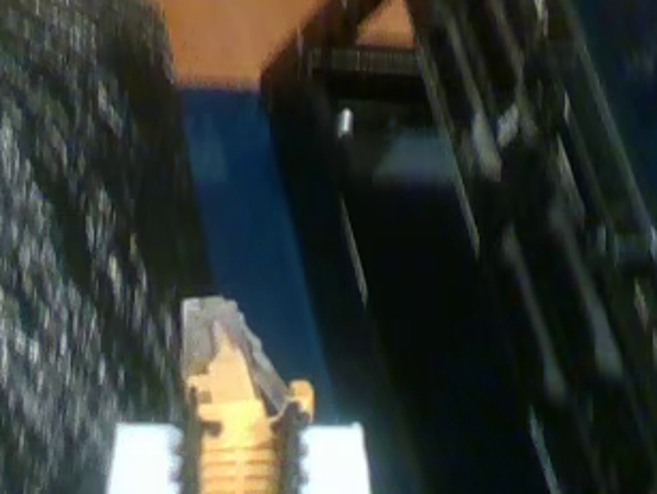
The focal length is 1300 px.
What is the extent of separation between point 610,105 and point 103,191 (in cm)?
21.7

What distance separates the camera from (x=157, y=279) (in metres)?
0.56

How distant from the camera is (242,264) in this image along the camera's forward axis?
635 millimetres

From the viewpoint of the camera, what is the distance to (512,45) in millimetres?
505

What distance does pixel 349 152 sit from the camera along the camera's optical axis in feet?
2.13

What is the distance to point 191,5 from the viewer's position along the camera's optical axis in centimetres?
169.1

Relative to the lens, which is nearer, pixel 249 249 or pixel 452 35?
pixel 452 35

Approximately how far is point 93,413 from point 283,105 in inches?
8.65

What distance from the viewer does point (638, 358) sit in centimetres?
46.5

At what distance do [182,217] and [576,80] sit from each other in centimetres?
18.9

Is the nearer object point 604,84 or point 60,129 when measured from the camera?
point 604,84

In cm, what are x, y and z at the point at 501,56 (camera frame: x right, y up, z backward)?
(6.8, 7.4, -51.1)

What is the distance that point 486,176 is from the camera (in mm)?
523

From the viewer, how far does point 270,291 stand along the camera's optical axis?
63.7 centimetres

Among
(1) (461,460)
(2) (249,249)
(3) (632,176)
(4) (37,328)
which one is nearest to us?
(3) (632,176)

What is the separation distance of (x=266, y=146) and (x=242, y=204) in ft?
0.13

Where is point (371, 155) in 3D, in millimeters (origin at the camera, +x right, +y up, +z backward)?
(22, 46, -657)

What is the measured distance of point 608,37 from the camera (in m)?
0.47

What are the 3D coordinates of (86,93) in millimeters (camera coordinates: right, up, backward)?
(-107, 68, -569)

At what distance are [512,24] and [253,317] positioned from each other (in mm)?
202

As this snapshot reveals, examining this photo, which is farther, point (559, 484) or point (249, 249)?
point (249, 249)

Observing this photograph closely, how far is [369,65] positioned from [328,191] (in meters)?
0.07

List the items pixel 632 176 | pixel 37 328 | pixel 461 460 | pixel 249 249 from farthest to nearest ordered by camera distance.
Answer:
1. pixel 249 249
2. pixel 461 460
3. pixel 37 328
4. pixel 632 176
